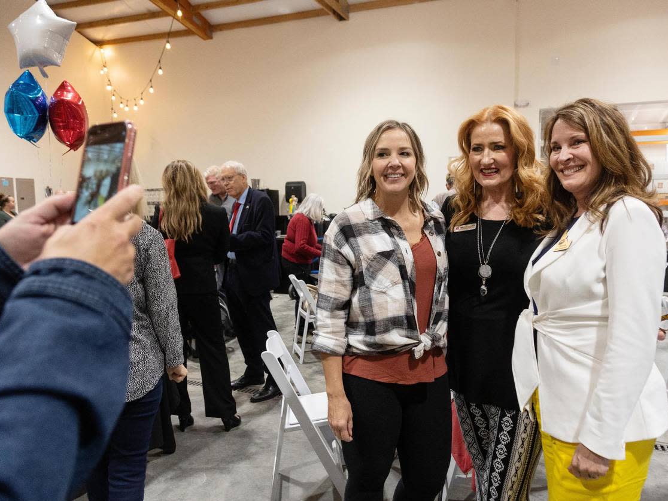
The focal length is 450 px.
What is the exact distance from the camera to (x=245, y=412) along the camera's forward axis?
3.19 m

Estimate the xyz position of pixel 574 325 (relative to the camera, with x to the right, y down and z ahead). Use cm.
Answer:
(61, 19, 115)

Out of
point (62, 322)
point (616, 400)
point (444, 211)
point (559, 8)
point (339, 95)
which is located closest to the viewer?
point (62, 322)

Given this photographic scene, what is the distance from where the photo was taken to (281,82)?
8.54 metres

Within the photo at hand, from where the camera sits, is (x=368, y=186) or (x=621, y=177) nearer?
(x=621, y=177)

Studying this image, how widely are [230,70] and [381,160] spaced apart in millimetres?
8239

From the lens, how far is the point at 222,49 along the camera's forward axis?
880 centimetres

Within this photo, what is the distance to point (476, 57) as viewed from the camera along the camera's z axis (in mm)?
7351

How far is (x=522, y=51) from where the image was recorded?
7113mm

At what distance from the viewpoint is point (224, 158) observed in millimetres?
8973

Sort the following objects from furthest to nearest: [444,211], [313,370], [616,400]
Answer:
[313,370], [444,211], [616,400]

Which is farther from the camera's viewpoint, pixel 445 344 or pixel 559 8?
pixel 559 8

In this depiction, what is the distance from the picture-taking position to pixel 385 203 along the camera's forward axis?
1.55m

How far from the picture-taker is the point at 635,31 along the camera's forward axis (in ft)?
21.5

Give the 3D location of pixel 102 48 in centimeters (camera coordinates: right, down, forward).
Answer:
(-481, -420, 944)

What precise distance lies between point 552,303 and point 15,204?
8422 mm

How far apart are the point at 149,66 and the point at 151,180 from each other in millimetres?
2312

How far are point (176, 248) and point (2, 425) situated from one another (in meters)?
2.50

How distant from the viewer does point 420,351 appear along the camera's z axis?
140cm

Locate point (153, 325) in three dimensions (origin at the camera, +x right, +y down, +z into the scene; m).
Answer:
(-0.69, 0.29, 1.74)

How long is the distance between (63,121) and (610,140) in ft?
10.3

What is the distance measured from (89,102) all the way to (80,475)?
10433mm
